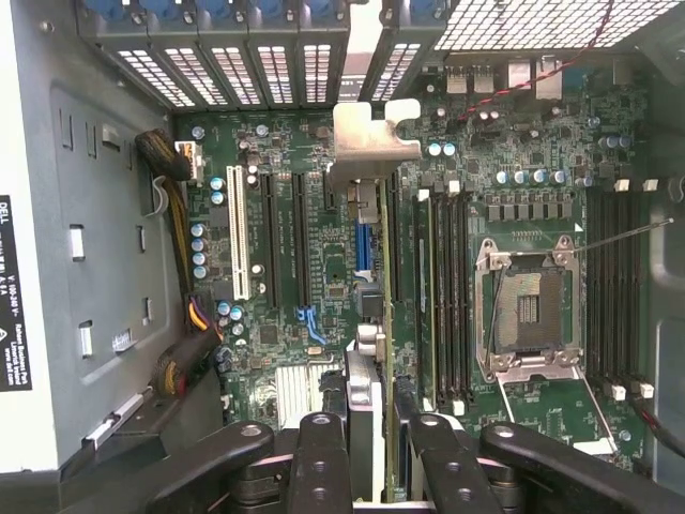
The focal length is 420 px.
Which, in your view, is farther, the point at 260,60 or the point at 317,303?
the point at 317,303

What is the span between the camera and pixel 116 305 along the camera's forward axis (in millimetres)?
192

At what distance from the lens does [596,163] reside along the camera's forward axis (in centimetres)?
29.4

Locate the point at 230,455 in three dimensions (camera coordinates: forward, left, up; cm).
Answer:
(9.0, 2.4, -4.1)

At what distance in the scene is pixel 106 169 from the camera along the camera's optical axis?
0.189m

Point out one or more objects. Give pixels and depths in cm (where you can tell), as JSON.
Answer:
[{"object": "gpu", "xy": [371, 203]}, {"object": "empty CPU socket", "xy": [530, 311], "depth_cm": 29.7}]

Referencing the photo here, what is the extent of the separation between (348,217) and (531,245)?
0.130 metres

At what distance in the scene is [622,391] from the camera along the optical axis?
288mm

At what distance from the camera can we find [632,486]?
7.9 cm

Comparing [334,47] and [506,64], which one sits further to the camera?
[506,64]

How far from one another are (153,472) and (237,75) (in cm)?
19.4

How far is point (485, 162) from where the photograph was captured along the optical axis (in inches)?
11.36

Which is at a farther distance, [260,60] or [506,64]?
[506,64]

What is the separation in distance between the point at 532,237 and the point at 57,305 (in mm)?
278

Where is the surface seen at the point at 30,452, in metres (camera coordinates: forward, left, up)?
(0.141, 0.105, -0.064)

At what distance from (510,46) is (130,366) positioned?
0.889 feet

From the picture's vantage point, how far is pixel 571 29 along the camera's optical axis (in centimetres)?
22.6

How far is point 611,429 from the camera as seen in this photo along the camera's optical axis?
309 millimetres
